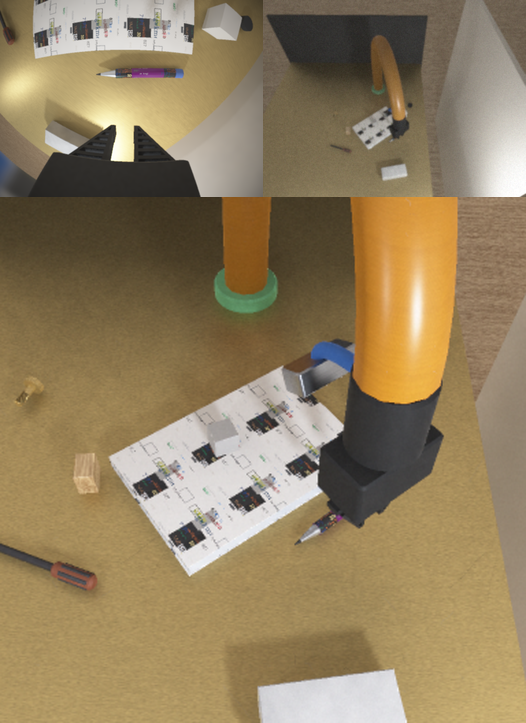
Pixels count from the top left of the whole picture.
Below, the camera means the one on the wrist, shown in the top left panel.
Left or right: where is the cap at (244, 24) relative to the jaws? right
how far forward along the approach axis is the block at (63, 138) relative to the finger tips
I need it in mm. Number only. 49
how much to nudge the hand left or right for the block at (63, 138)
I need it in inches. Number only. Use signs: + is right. -5.1
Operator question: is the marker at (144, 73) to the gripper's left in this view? No
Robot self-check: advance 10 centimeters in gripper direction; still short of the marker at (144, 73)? No
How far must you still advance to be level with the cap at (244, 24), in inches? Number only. 2.5
